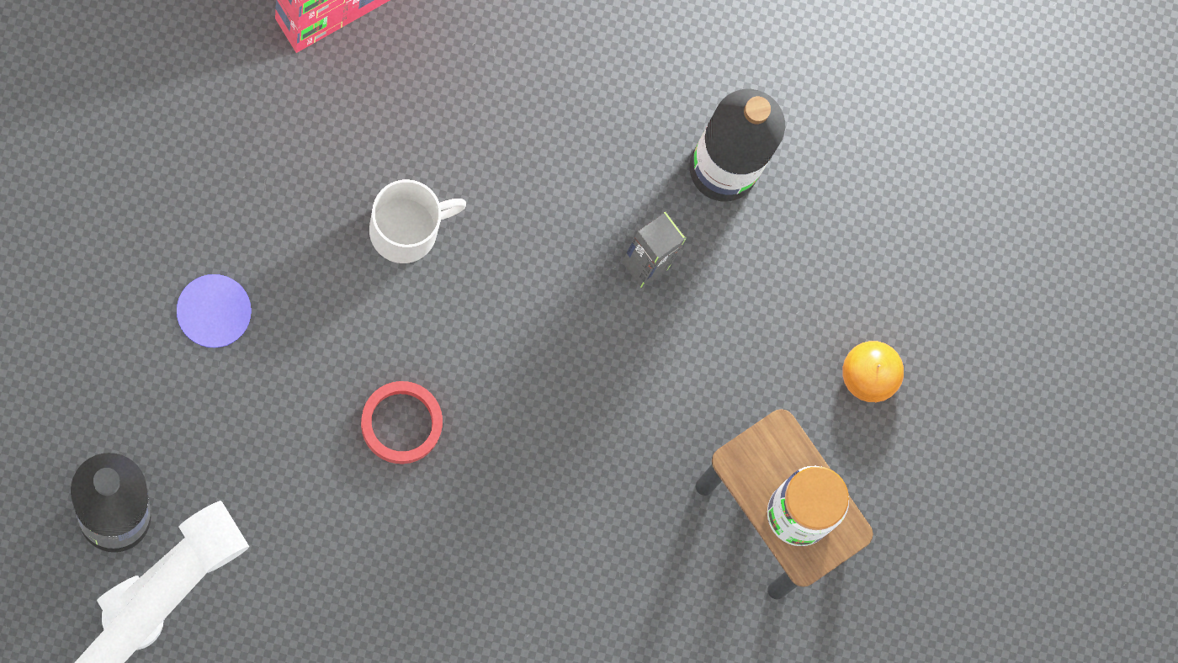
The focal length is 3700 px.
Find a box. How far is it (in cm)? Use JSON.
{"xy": [654, 249], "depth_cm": 446.6}
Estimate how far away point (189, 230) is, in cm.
460.7
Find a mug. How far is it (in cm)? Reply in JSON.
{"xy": [408, 220], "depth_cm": 463.1}
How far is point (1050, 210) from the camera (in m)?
4.717
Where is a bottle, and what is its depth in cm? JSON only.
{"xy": [737, 145], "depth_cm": 443.5}
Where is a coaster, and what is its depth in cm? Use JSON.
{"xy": [214, 310], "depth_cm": 458.7}
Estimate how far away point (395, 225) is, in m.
4.629
